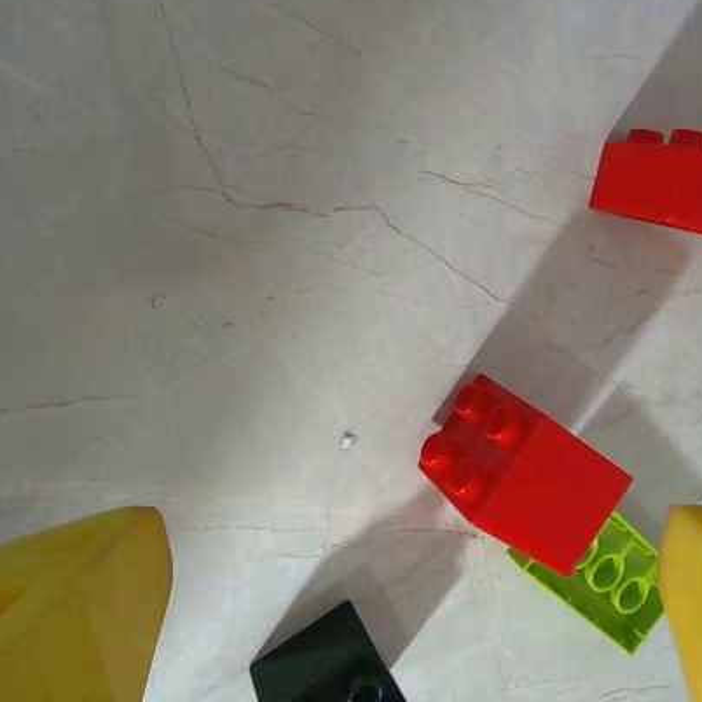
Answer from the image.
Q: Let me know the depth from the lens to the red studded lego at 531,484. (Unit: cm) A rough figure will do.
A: about 17 cm
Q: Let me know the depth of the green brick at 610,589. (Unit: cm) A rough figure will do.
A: about 21 cm
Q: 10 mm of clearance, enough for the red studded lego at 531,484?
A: nope
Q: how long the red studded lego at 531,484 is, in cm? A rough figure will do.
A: about 5 cm
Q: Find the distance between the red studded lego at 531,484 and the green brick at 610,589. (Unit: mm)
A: about 74 mm
